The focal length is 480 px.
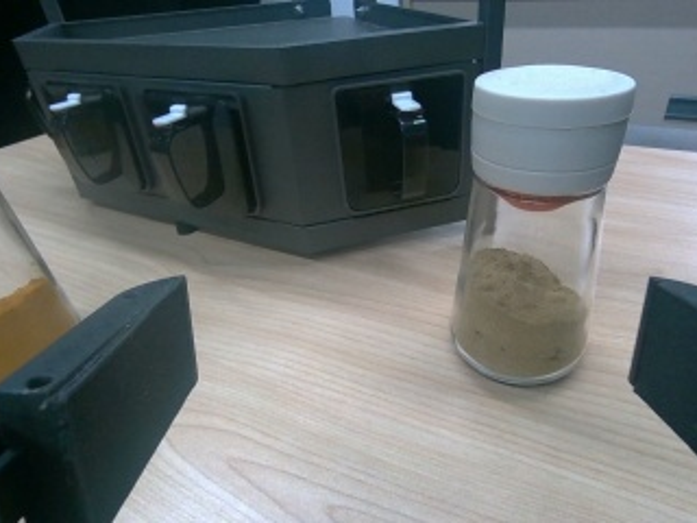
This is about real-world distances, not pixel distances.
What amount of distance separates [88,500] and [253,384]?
8.63 inches

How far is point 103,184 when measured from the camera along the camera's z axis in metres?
0.463

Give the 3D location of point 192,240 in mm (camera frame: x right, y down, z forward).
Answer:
(-141, -19, 437)

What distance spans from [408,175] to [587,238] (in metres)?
0.142

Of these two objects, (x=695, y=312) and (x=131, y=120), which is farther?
(x=131, y=120)

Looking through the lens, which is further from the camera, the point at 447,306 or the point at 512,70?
the point at 447,306

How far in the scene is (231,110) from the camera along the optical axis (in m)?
0.345

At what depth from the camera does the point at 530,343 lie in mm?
243

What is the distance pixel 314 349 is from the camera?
0.980 feet

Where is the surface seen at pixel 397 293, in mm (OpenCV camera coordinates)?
(36, 23, 343)

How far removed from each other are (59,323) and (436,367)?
0.218m

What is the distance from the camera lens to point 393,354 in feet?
0.947

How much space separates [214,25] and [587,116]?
0.515m

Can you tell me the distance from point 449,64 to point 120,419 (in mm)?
324

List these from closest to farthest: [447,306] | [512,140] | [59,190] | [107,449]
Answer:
[107,449] < [512,140] < [447,306] < [59,190]

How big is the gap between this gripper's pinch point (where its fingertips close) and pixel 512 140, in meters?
0.121

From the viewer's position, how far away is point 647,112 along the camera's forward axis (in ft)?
4.847

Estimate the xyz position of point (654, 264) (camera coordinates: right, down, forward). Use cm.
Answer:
(23.2, 0.2, 34.7)

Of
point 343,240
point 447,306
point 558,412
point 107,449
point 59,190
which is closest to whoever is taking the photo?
point 107,449

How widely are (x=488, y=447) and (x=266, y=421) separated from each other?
11.4cm

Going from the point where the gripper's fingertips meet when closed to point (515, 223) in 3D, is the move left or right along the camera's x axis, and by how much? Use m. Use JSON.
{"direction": "right", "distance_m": 0.064}

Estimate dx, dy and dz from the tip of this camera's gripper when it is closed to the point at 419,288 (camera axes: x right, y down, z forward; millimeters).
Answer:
(38, 13, 234)

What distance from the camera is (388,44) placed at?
31.7 centimetres

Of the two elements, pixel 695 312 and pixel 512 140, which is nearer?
pixel 695 312

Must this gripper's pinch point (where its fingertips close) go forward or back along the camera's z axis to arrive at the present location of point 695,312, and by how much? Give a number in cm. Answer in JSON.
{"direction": "back", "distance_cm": 3.5}

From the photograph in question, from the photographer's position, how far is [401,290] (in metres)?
0.344

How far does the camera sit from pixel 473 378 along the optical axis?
26.7 cm
